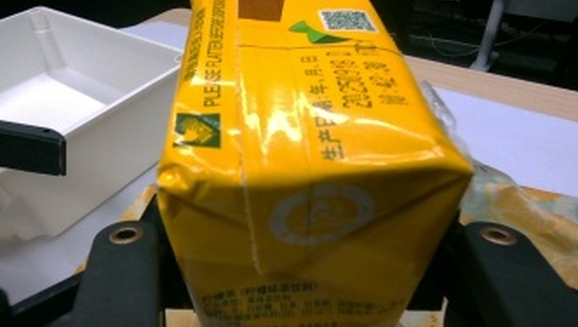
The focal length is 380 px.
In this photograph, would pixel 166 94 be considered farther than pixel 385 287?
Yes

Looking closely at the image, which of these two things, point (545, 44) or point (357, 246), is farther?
point (545, 44)

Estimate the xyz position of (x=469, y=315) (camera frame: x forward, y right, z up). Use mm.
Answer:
(77, 34, -29)

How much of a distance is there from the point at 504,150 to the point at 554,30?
1659 millimetres

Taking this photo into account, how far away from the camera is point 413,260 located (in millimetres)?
73

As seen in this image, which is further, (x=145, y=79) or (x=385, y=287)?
(x=145, y=79)

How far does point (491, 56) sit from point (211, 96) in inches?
70.68

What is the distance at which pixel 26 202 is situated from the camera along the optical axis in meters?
0.241

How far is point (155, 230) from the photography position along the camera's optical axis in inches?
2.98

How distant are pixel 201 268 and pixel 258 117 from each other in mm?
30

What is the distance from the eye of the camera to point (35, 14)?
0.428m

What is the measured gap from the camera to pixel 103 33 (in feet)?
1.228

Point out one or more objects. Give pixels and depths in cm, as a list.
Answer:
- yellow lemon-tea carton (307, 174): 5.6 cm

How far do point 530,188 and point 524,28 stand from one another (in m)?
1.678

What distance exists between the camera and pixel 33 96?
430 millimetres

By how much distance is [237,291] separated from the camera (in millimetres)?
74

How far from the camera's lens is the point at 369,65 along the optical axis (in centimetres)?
7.2

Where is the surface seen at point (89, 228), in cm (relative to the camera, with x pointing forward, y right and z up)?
(28.1, -15.3, -5.0)
